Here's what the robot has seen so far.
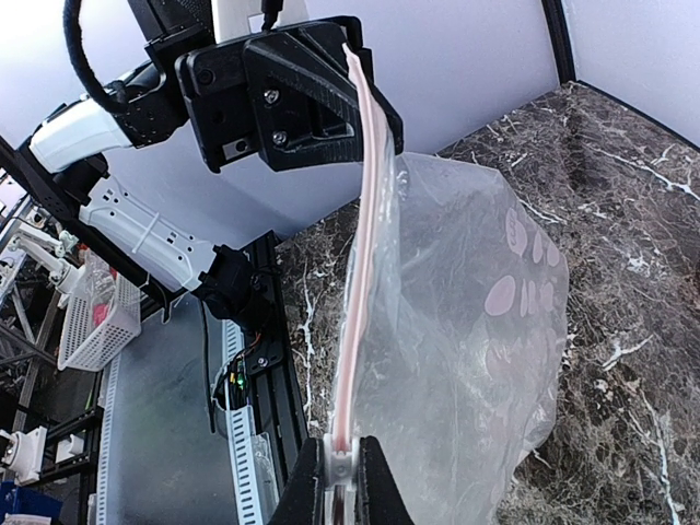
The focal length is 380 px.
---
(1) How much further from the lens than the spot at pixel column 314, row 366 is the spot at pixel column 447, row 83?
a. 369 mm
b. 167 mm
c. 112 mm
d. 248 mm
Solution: c. 112 mm
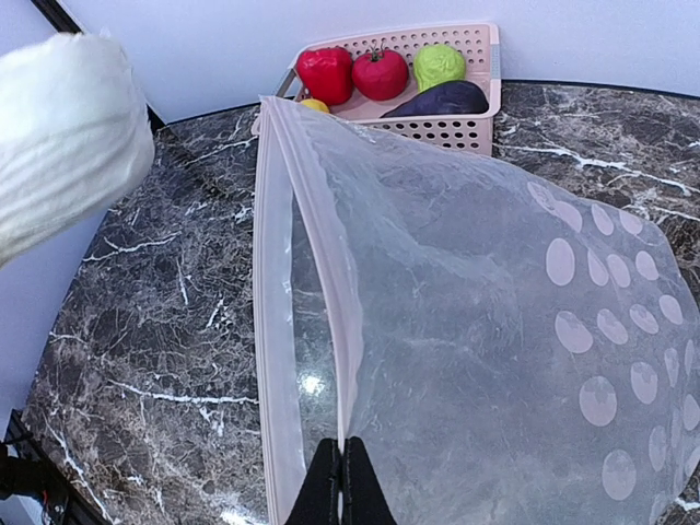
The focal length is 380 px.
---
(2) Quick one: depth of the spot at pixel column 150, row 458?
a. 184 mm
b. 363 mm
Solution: b. 363 mm
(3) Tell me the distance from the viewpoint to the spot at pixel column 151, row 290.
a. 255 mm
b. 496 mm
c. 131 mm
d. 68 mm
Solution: b. 496 mm
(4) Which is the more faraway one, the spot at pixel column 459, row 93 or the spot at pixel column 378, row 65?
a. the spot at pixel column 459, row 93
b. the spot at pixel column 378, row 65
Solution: b. the spot at pixel column 378, row 65
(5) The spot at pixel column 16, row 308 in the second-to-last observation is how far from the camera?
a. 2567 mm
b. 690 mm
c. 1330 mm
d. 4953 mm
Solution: a. 2567 mm
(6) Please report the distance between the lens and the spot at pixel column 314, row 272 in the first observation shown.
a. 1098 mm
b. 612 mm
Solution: b. 612 mm
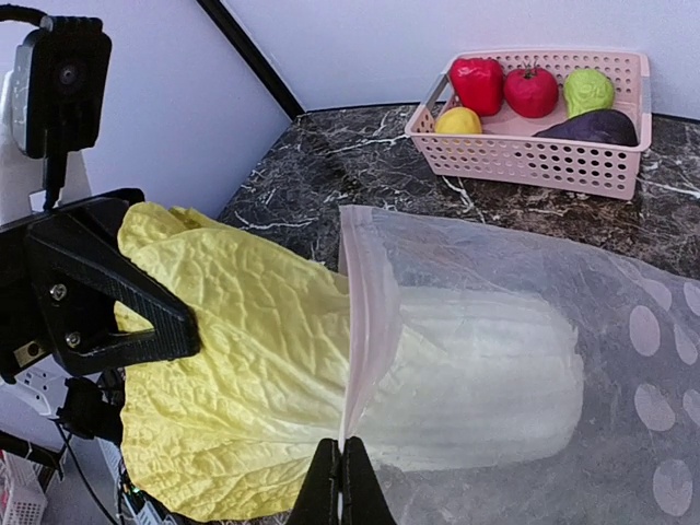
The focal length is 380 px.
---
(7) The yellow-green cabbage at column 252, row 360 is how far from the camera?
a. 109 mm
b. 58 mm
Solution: a. 109 mm
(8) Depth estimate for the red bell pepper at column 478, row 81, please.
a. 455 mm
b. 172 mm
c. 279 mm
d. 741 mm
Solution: a. 455 mm
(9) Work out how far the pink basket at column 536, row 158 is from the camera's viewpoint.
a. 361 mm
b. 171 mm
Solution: a. 361 mm
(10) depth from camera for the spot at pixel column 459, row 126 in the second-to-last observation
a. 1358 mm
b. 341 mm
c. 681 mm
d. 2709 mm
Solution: b. 341 mm
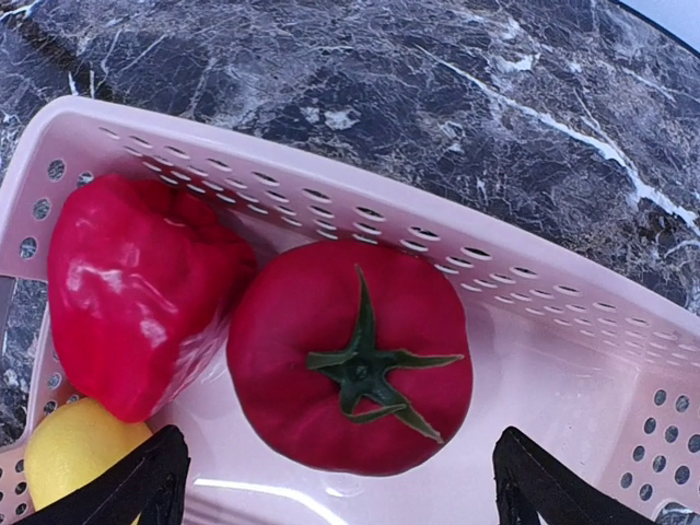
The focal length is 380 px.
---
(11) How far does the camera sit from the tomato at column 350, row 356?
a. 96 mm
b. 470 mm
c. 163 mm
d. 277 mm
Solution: a. 96 mm
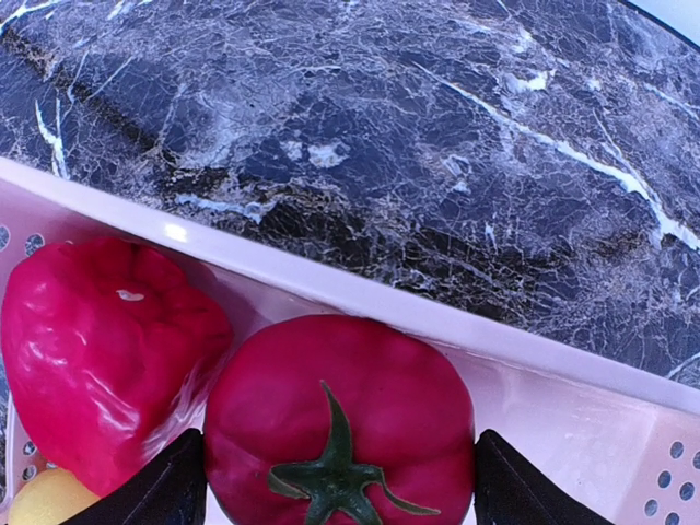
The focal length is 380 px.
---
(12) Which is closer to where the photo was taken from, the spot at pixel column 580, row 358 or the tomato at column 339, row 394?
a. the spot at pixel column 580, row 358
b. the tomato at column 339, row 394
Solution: a. the spot at pixel column 580, row 358
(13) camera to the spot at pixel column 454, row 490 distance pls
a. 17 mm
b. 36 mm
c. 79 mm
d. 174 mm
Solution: c. 79 mm
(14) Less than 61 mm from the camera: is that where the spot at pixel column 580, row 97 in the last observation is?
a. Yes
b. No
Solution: b. No
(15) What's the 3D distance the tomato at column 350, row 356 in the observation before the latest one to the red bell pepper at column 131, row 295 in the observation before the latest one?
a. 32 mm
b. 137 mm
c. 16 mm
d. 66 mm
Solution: d. 66 mm
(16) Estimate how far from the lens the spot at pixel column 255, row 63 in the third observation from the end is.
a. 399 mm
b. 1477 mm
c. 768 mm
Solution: c. 768 mm
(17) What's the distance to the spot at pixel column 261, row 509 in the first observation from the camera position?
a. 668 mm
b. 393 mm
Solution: b. 393 mm
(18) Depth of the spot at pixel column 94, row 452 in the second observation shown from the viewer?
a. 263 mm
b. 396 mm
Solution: b. 396 mm
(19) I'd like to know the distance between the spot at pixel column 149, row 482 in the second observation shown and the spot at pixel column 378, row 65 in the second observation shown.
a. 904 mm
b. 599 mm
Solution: b. 599 mm
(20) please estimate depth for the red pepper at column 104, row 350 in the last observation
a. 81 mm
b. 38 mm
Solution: a. 81 mm
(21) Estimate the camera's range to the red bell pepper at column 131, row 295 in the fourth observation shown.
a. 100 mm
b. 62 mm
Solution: a. 100 mm
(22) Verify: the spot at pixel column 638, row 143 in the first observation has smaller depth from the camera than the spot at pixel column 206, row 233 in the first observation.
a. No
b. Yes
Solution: b. Yes
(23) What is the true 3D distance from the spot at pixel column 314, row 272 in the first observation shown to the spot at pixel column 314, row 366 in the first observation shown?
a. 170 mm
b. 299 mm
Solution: a. 170 mm
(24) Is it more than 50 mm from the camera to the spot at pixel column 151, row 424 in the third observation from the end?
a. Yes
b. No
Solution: a. Yes
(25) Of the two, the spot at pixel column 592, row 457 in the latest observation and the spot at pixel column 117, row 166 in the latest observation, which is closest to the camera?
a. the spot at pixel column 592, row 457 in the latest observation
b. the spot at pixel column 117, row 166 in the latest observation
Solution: a. the spot at pixel column 592, row 457 in the latest observation
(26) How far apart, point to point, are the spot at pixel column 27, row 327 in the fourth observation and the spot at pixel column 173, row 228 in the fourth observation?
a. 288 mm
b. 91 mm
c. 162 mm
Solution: c. 162 mm
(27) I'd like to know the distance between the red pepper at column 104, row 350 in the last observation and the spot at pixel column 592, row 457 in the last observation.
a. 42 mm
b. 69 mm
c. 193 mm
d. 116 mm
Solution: c. 193 mm
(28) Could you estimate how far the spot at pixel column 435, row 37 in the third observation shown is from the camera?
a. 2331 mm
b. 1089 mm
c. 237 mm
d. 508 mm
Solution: d. 508 mm
